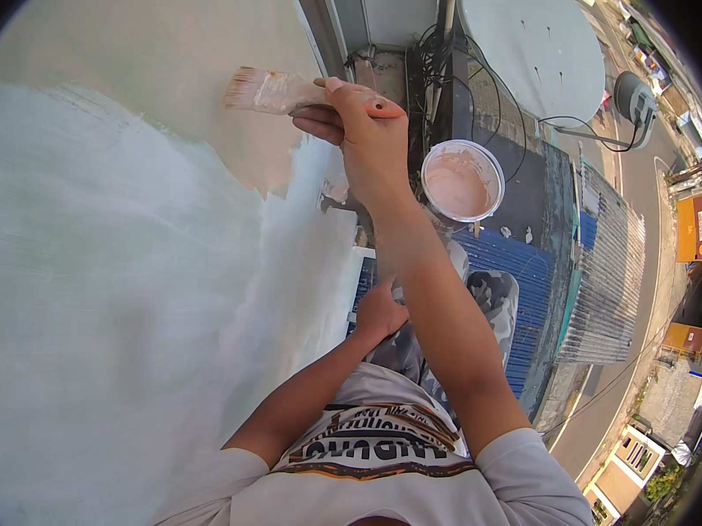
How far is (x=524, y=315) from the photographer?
88.66 inches

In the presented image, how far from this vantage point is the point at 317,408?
384mm

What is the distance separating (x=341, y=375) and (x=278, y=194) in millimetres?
339

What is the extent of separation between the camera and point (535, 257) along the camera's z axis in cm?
232.9

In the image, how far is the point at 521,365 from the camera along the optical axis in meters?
2.277

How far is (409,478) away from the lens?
0.193m

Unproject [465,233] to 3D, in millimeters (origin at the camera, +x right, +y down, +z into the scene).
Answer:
(1094, -288, 2422)

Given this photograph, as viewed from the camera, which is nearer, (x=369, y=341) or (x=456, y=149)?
(x=369, y=341)

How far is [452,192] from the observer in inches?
24.44

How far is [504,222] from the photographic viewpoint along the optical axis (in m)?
2.419

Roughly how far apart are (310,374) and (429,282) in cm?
25.1

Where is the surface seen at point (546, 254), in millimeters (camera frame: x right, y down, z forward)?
(2081, -124, 2325)

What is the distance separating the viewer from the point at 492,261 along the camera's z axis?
2.341 meters

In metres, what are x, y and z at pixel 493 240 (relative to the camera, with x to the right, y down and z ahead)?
(1.353, -0.229, 2.307)

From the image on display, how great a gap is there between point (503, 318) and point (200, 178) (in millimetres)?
599

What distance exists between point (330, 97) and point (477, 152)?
46.0 centimetres

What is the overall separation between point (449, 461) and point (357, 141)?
32.5 centimetres

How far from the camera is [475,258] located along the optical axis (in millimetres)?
2305

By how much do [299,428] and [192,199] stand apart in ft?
1.168
